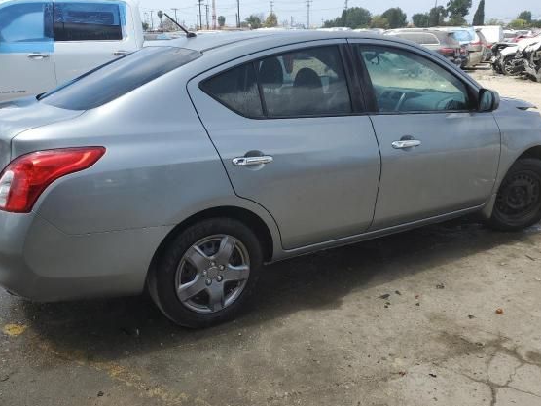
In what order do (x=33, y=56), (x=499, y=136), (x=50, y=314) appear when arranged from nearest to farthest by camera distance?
(x=50, y=314)
(x=499, y=136)
(x=33, y=56)

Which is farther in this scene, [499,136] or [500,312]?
[499,136]

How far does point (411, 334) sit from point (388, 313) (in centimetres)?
25

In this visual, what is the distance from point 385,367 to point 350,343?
27cm

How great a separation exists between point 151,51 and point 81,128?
1053 millimetres

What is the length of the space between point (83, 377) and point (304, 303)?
1388mm

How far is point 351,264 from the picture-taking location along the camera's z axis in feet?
13.3

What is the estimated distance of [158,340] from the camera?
303cm

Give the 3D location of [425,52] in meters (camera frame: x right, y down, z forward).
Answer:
(1.08, -1.05, 3.85)

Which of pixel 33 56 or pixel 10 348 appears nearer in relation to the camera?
pixel 10 348

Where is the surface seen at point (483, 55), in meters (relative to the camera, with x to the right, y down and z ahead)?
(9.29, -6.42, 24.14)

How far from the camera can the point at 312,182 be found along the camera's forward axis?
3.21 metres

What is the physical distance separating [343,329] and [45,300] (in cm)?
162

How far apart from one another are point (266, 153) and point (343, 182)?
586 millimetres

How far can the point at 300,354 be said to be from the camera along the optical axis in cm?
291

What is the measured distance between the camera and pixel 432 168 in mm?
3722

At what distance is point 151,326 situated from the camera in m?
3.16

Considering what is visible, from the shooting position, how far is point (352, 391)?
2624 mm

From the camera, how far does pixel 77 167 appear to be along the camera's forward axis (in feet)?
8.29

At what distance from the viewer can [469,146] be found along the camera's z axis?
3.90 metres

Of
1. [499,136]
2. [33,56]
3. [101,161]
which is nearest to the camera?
[101,161]

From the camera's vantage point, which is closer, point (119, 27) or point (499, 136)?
point (499, 136)

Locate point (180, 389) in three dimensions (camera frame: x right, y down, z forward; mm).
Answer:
(-430, 892, 2630)
